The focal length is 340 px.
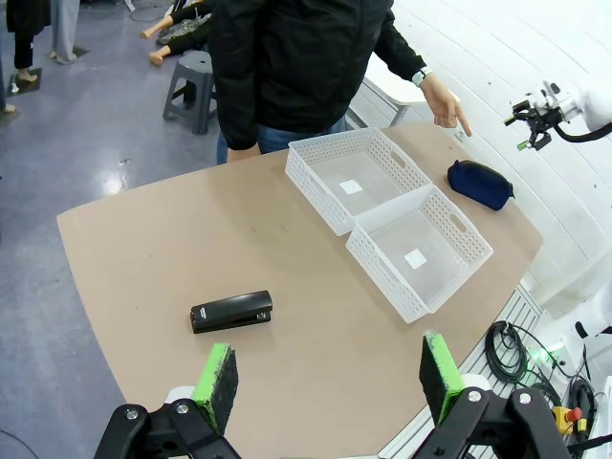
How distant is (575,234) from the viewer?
1595mm

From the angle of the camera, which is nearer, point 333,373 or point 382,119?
point 333,373

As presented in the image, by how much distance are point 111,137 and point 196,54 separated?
2.333 ft

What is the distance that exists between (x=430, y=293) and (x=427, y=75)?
20.81 inches

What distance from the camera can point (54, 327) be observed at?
1076mm

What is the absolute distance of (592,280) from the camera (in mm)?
1573

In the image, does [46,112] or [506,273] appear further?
[46,112]

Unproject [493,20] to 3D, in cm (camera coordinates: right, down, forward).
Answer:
(101.0, -125.8, 143.5)

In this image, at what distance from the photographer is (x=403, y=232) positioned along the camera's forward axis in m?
0.747

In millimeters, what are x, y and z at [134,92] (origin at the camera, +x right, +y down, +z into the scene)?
(-1259, -1098, 2057)

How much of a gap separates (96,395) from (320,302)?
1.013 metres

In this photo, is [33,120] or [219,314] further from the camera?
[33,120]

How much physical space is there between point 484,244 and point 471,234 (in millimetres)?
37

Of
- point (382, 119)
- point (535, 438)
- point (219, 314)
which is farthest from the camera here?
point (382, 119)

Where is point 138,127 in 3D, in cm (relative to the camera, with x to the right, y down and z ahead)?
(-108.0, -74.3, 187.5)

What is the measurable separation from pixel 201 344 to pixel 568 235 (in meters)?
2.043

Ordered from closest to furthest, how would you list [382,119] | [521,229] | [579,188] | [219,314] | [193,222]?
[219,314] → [193,222] → [521,229] → [579,188] → [382,119]

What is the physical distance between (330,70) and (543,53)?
1489 millimetres

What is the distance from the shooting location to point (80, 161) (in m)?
1.593

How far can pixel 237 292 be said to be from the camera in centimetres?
53.2

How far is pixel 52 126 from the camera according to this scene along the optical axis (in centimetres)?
165.0

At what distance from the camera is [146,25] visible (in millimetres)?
2701

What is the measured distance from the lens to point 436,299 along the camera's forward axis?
61.7 centimetres
